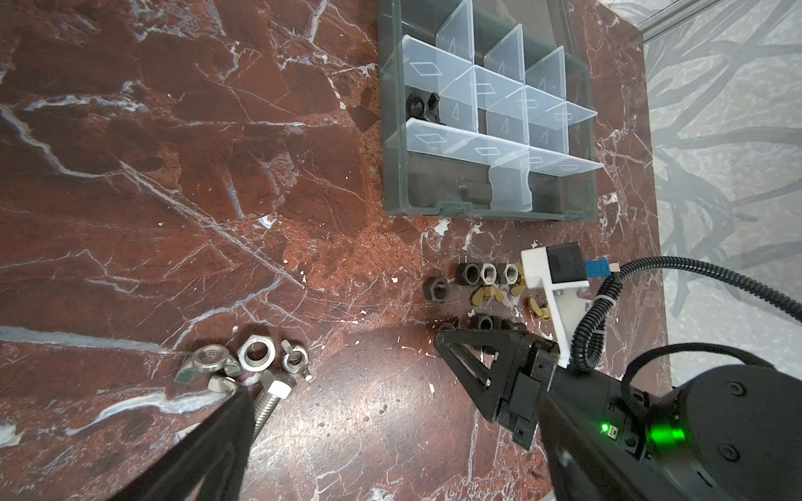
Which way should the end effector shift to line up with the silver hex-headed screw located at column 270, row 390, left or right? Reply in plain English. Confirmed: left.
Forward gap along the approach axis between gripper tips and the silver hex-headed screw located at column 270, row 390? (in inches) Roughly is fine. Reply in plain English. Approx. 3 in.
